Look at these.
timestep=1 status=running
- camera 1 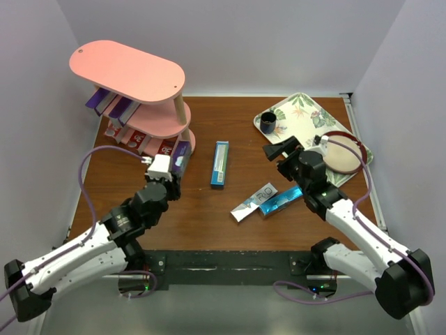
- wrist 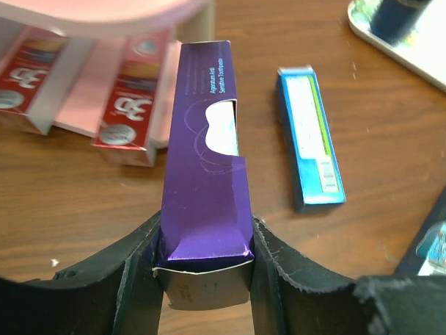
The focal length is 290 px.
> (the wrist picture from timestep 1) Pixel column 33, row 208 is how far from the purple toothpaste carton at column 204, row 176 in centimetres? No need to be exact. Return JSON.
{"answer_cm": 29}
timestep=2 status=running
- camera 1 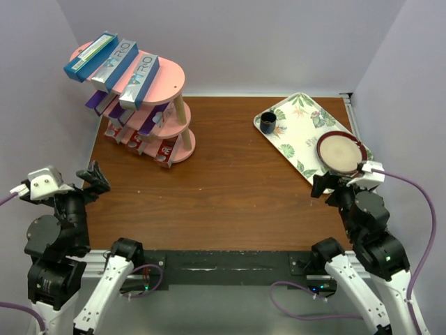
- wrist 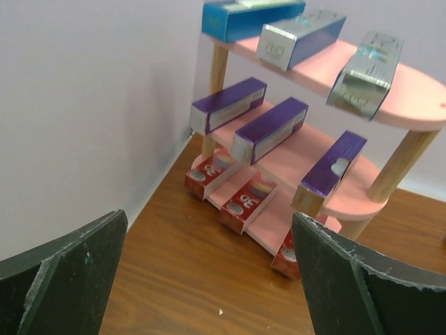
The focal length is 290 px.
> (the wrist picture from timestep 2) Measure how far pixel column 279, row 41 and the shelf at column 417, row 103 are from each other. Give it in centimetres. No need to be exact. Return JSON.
{"answer_cm": 18}
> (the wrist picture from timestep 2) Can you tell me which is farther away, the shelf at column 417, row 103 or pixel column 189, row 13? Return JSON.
{"answer": "pixel column 189, row 13"}
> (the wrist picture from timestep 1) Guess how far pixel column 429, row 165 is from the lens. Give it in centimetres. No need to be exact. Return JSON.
{"answer_cm": 38}
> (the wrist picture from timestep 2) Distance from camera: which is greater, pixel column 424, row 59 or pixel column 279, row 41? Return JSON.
{"answer": "pixel column 424, row 59"}
